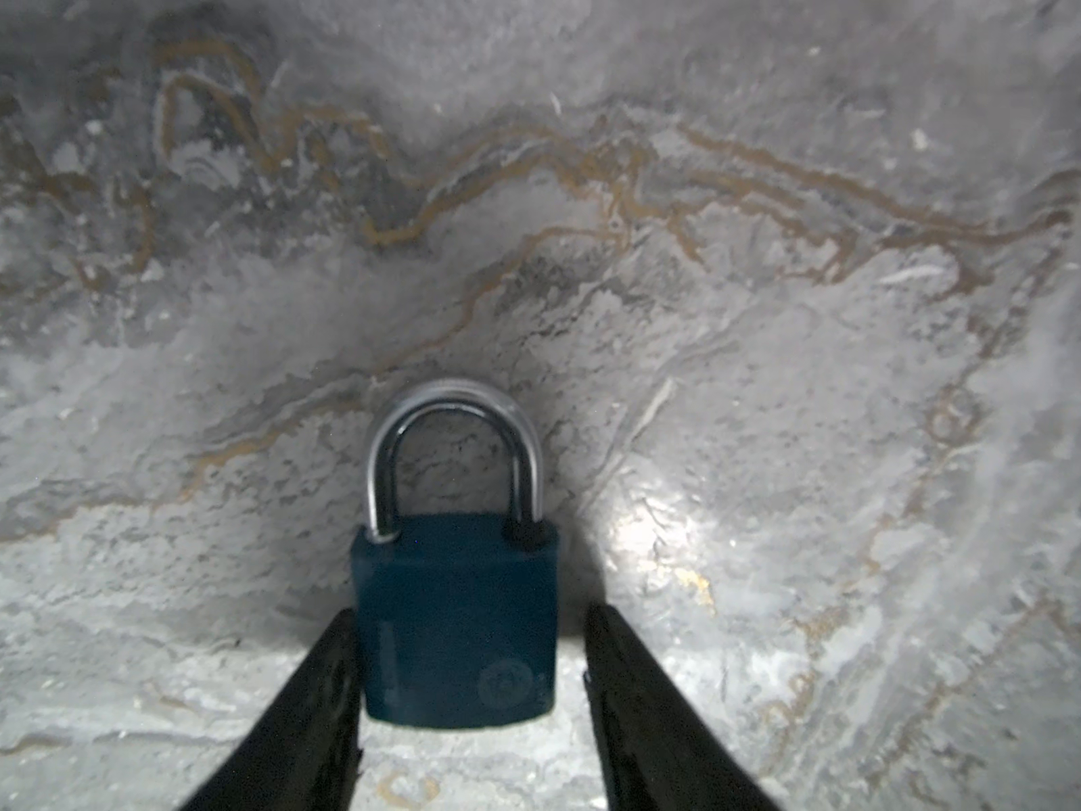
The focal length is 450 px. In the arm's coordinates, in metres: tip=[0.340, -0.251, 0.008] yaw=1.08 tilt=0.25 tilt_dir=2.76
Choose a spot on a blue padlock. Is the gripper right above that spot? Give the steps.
Blue padlock: pixel (457, 618)
Where the gripper would land: (475, 641)
Offset right in the image: about -0.003 m
Offset up in the image: about 0.013 m
Image right, in the arm's axes = (cos(yaw), sin(yaw)) = (cos(1.08), sin(1.08)) = (0.471, 0.882)
Image up, in the arm's axes = (-sin(yaw), cos(yaw)) = (-0.882, 0.471)
Move = offset right * image right + offset up * image up = -0.003 * (0.471, 0.882) + 0.013 * (-0.882, 0.471) = (-0.013, 0.003) m
New position = tip + move = (0.340, -0.251) + (-0.013, 0.003) = (0.327, -0.248) m
Distance to move = sqrt((-0.013)^2 + 0.003^2) = 0.013 m
Lined up (within 0.02 m)? 0.013 < 0.02, so yes
